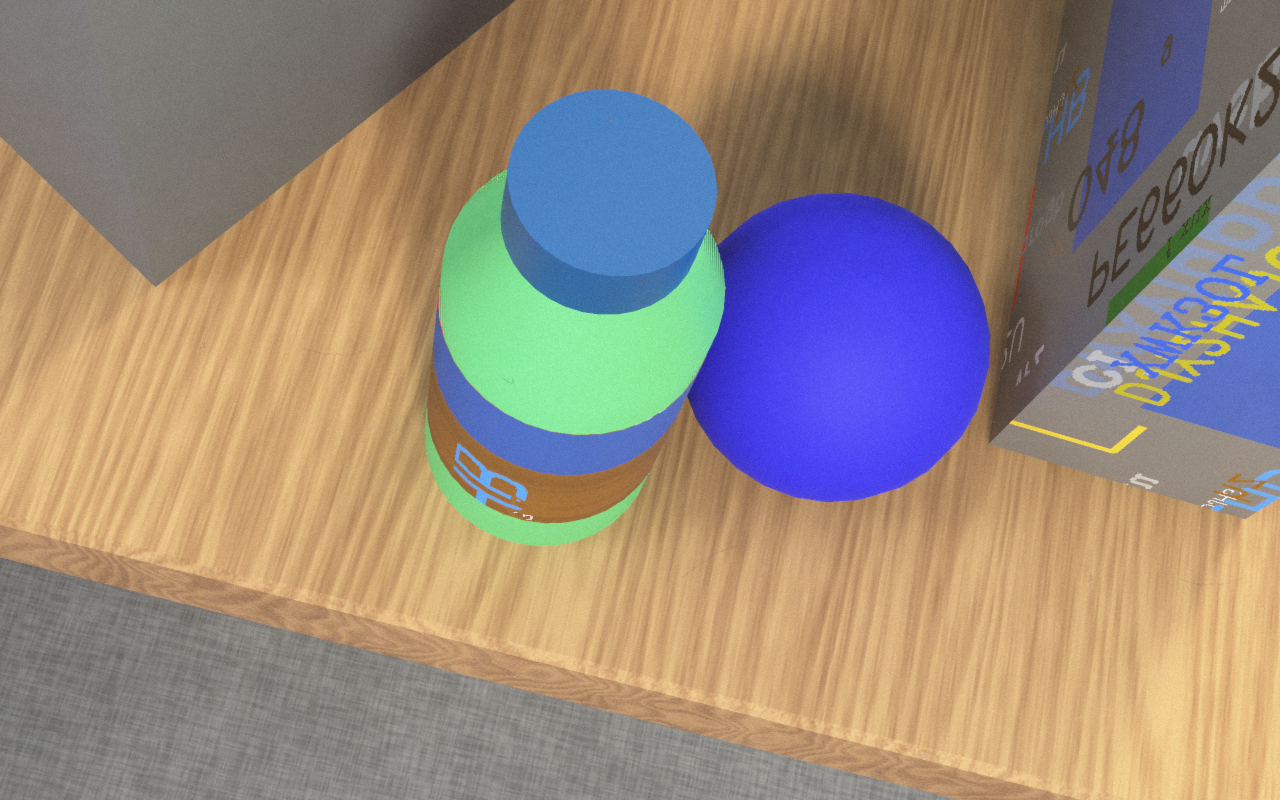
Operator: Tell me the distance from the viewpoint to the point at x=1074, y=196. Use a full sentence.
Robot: The picture puts the point at x=1074, y=196 at a depth of 34.1 cm.
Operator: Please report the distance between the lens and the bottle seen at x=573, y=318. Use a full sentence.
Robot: From where the picture was taken, the bottle seen at x=573, y=318 is about 25.0 cm away.
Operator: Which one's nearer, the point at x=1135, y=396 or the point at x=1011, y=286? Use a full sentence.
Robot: Out of the point at x=1135, y=396 and the point at x=1011, y=286, closest to the camera is the point at x=1135, y=396.
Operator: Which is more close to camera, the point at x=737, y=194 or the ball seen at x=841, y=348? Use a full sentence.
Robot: Comparing the point at x=737, y=194 and the ball seen at x=841, y=348, the smaller distance from the camera belongs to the ball seen at x=841, y=348.
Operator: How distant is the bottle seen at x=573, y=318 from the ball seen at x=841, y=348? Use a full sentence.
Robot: The direct distance between the ball seen at x=841, y=348 and the bottle seen at x=573, y=318 works out to 6.2 cm.
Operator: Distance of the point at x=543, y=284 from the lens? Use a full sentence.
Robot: Along the camera's viewing axis, the point at x=543, y=284 is 24.5 cm out.
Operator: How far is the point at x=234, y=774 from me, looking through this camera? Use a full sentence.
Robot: In this image, the depth of the point at x=234, y=774 is roughly 93.0 cm.
